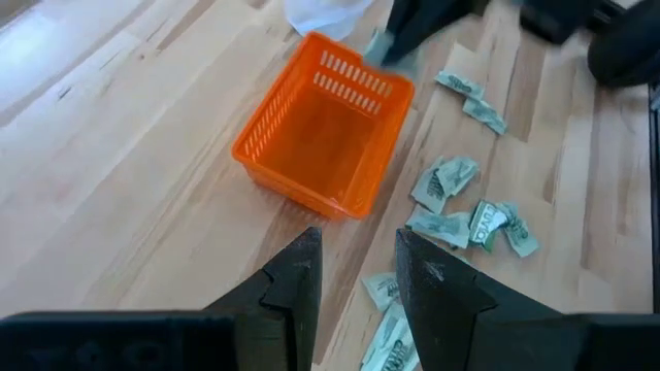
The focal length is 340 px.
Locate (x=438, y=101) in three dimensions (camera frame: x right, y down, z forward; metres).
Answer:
(0.124, -0.102, 0.388)

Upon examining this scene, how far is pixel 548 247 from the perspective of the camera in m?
0.348

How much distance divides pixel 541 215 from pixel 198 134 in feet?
1.193

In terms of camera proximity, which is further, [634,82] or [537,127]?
[634,82]

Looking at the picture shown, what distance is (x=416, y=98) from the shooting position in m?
0.382

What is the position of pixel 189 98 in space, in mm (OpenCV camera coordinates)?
(-134, -85, 310)

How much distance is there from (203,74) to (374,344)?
0.953 feet

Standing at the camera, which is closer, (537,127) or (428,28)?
(428,28)

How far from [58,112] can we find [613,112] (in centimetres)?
65.7

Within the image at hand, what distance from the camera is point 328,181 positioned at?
1.024ft

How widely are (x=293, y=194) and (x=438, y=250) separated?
0.194 metres

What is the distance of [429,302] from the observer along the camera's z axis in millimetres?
79

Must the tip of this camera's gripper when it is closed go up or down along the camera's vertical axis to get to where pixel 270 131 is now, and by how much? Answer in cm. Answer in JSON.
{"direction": "up", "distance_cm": 7.1}

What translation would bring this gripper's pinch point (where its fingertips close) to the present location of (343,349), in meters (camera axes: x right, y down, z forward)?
(-0.001, 0.107, 0.152)

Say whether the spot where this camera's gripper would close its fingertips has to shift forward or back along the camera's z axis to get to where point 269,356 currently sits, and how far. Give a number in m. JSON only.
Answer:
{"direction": "back", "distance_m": 0.059}

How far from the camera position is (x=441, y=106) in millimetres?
387

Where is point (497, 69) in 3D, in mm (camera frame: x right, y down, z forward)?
(218, -158, 438)

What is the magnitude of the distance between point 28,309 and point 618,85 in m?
0.690

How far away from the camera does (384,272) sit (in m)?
0.294

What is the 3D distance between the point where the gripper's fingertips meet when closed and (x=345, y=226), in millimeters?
193

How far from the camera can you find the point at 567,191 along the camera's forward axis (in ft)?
1.269

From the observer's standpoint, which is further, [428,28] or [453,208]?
[453,208]

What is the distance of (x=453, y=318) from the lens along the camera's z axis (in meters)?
0.067

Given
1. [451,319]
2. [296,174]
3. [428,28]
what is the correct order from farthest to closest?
1. [296,174]
2. [428,28]
3. [451,319]

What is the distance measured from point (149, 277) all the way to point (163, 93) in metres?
0.166

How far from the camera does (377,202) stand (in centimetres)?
31.9

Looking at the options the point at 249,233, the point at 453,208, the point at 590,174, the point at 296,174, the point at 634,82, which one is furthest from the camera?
the point at 634,82
